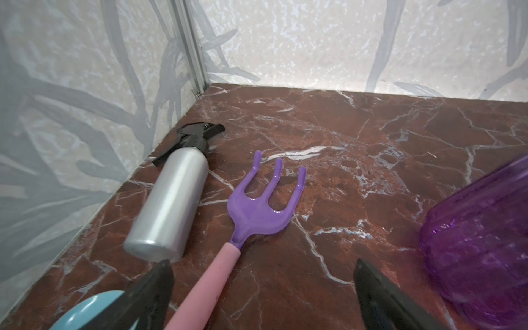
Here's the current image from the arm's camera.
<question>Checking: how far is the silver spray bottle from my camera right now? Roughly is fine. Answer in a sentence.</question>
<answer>It's roughly 18 cm from the lens.</answer>
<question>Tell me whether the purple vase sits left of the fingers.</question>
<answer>No.</answer>
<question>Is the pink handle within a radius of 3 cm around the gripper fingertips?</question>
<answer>No.</answer>
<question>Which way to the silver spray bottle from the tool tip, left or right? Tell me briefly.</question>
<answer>Hmm, left.</answer>
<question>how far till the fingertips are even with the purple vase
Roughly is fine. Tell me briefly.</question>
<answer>Looks like 2 cm.</answer>
